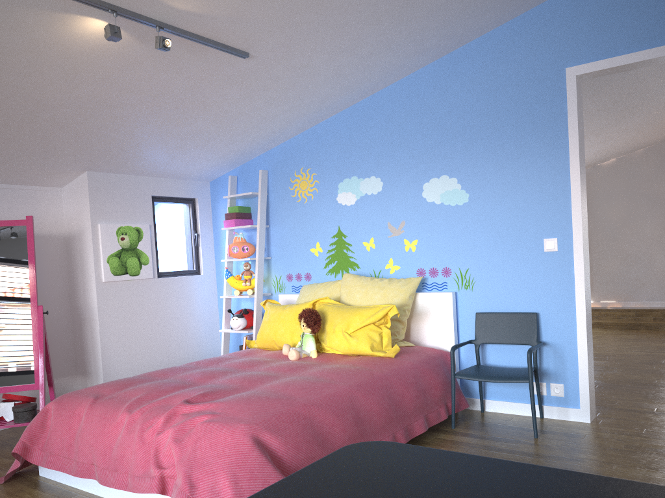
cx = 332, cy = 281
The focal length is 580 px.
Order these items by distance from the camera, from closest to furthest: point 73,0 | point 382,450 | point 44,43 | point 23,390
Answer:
point 382,450, point 73,0, point 44,43, point 23,390

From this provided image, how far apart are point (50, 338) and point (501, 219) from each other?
3428 millimetres

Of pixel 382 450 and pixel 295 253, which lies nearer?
pixel 382 450

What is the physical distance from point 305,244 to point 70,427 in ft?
7.64

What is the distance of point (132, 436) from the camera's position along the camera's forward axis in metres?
2.58

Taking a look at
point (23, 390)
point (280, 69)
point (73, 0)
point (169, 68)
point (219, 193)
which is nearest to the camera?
point (73, 0)

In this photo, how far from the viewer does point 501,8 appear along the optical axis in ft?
11.2

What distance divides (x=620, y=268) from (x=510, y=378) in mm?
6946

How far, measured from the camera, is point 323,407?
2695 millimetres

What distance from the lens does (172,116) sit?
374cm

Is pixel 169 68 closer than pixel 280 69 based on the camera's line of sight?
Yes

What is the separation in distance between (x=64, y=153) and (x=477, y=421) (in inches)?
128

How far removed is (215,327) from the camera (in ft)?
17.3

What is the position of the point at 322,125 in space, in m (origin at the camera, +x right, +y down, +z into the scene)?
(-0.08, -1.21, 4.48)

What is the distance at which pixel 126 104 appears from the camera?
11.2 ft

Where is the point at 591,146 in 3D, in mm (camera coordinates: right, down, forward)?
(3526, -1829, 7815)

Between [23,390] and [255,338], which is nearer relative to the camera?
[23,390]

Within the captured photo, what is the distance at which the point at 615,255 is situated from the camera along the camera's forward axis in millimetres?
9256

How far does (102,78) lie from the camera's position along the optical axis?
3.09 m

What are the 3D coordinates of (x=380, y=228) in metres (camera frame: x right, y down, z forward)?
(0.36, -0.38, 4.24)

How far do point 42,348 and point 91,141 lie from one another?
1.40 m

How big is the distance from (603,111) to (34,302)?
582cm

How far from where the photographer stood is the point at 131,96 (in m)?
3.36
